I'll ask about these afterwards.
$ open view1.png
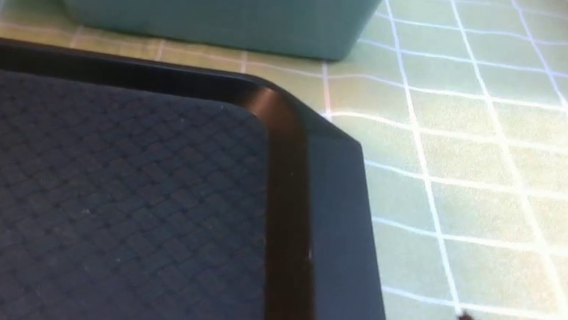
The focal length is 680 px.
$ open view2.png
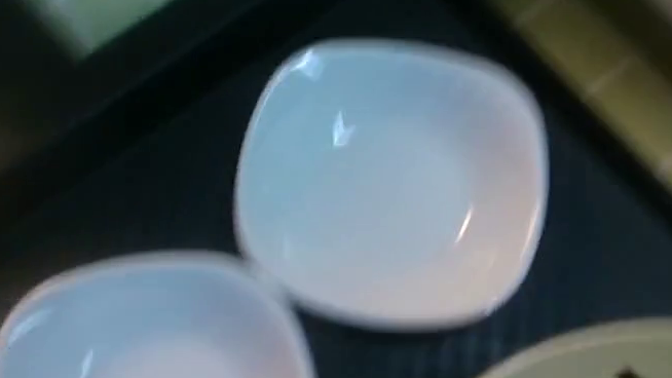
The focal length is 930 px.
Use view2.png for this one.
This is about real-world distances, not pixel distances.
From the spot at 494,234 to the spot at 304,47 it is 130 mm.
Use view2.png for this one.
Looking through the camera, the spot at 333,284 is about 390 mm away.
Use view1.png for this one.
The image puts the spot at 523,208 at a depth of 341 mm.
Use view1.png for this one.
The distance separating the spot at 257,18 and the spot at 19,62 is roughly 131 mm.
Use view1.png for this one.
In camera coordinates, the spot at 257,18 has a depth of 386 mm.
